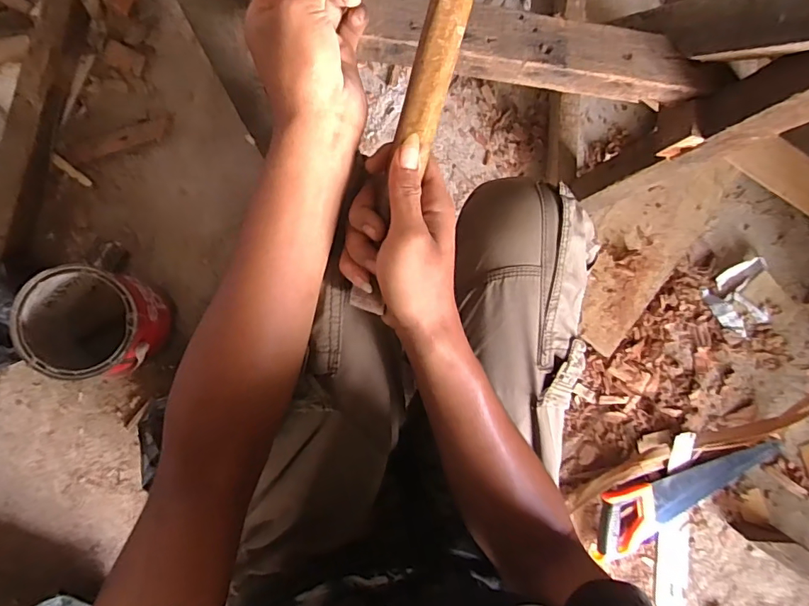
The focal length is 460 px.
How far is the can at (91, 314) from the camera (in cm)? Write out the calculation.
Edges: (8, 321), (172, 321)
Actual span ≈ 24.2 cm
Apparent span = 172 − 8 = 164 px
Depth = focal length × actual span ÷ apparent span = 460 × 24.2 ÷ 164 = 67.9 cm
